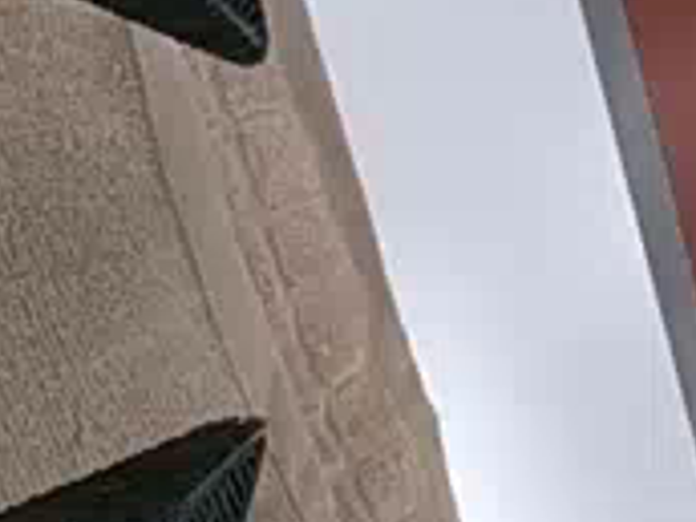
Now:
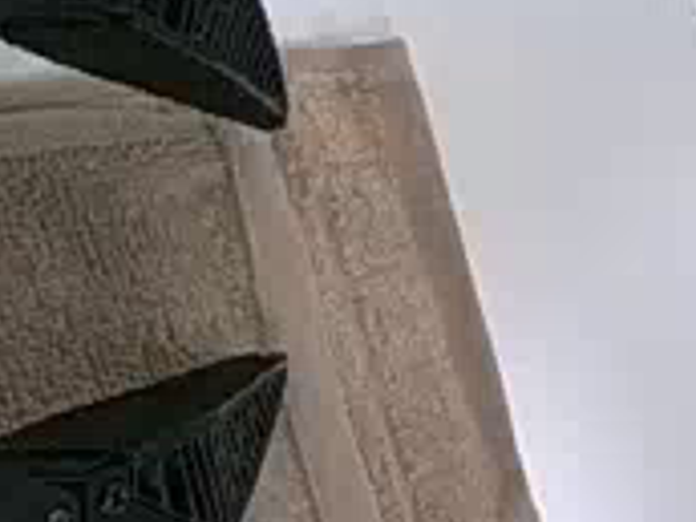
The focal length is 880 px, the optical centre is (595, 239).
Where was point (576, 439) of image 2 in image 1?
[443, 278]
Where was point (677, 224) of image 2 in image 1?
[534, 102]
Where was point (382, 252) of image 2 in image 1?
[262, 96]
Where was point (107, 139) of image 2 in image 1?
out of view
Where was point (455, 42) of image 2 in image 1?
out of view
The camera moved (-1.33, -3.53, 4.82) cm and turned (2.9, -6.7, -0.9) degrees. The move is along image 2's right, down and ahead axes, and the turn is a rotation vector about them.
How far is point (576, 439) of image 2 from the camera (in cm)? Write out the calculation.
Same point in image 1: (443, 278)
Lens distortion: small
Corrected for the turn = (443, 278) rotated by (-2.9, 6.7, 0.9) degrees = (546, 320)
Parallax in y = 320 − 439 = -119 px
Pixels from centre = 320 − 239 = 81 px
Depth = (focal length × move down − pixels from centre × move ahead) ÷ parallax = (880 × (-3.53) − 81 × 4.82) ÷ (-119) = (-3106.4 − 390.42) ÷ (-119) = -3496.82 ÷ (-119) = 29.4 cm
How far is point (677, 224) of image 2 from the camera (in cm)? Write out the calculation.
Same point in image 1: (534, 102)
Lens distortion: small
Corrected for the turn = (534, 102) rotated by (-2.9, 6.7, 0.9) degrees = (639, 147)
Parallax in y = 147 − 224 = -77 px
Pixels from centre = 147 − 239 = -92 px
Depth = (focal length × move down − pixels from centre × move ahead) ÷ parallax = (880 × (-3.53) − (-92) × 4.82) ÷ (-77) = (-3106.4 − (-443.44)) ÷ (-77) = -2662.96 ÷ (-77) = 34.6 cm
